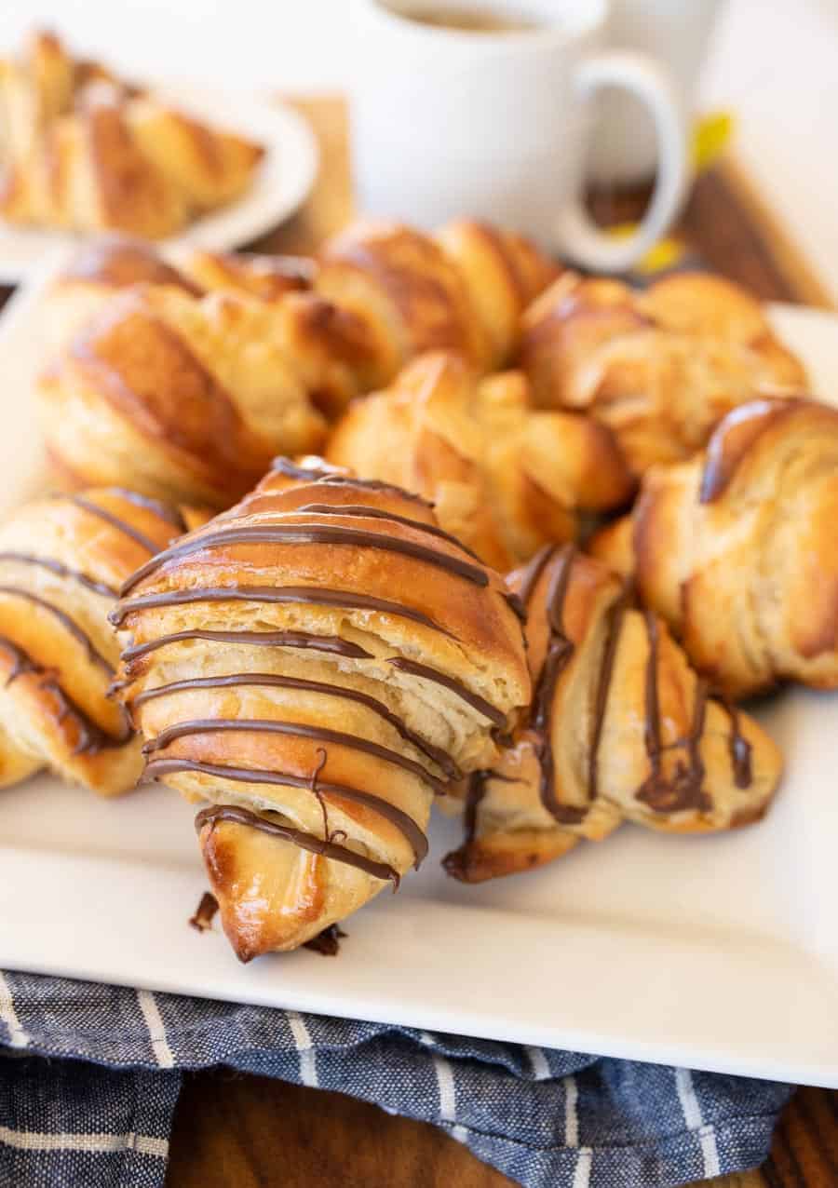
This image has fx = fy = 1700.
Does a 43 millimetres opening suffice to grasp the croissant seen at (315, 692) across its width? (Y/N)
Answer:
N
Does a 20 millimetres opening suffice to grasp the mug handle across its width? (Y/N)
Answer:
N
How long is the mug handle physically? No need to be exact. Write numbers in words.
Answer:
sixty-six millimetres
